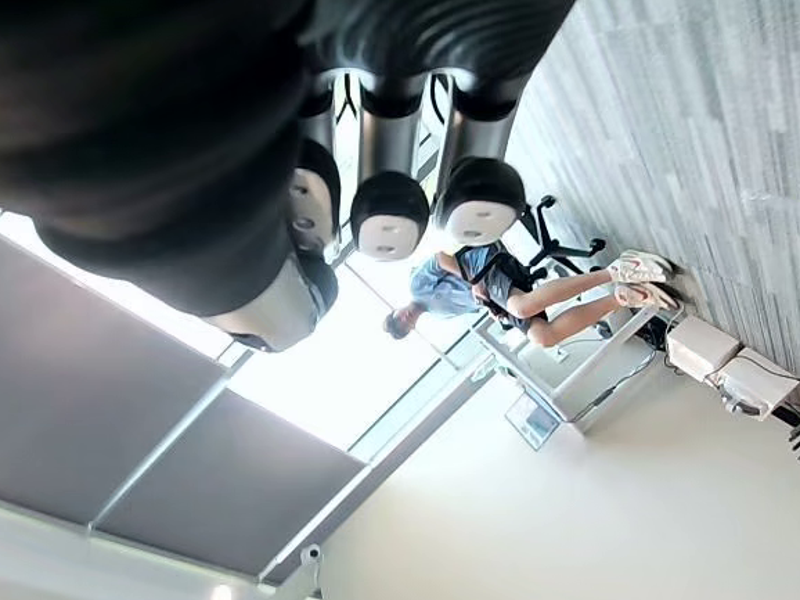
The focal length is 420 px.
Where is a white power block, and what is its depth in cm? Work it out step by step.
Position in the image: (701, 349)
Endpoints: (684, 372), (714, 327)
Span in the image = √((714 - 684)² + (372 - 327)²) = 54 px
True span ≈ 21.6 cm
Distance = focal length × true span / span in the image = 420 × 21.6 / 54 = 168.0 cm
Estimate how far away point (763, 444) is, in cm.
157.6
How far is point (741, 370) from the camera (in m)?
1.565
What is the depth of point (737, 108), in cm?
89.4
